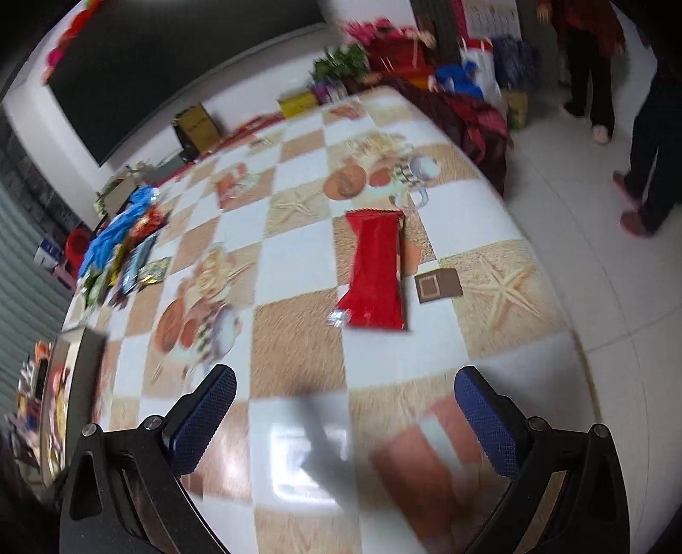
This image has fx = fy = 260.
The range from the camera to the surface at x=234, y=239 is 23 cm.
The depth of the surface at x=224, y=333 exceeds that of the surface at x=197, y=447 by 10 cm.
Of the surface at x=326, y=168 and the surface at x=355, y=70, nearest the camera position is the surface at x=326, y=168.
